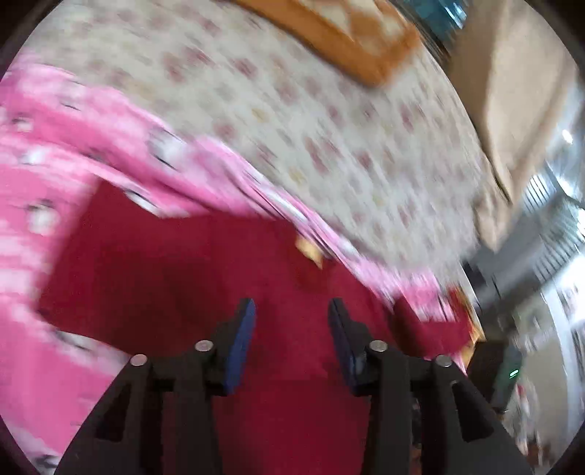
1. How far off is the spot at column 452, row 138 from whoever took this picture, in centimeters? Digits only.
38.8
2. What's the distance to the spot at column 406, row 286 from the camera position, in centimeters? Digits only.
47.0
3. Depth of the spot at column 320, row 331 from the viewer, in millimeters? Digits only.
247
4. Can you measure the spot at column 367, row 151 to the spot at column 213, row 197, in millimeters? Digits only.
276
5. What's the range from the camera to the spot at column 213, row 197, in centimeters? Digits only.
26.2
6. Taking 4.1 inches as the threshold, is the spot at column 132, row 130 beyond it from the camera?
Yes.
